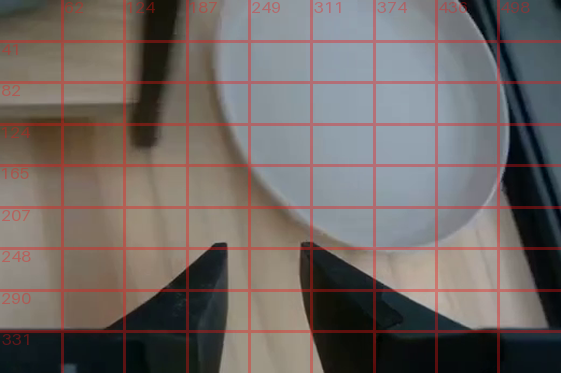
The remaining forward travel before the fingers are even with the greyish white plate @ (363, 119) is 0.121 meters.
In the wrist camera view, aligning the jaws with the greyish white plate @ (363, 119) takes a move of 0.067 meters right and 0.024 meters up.
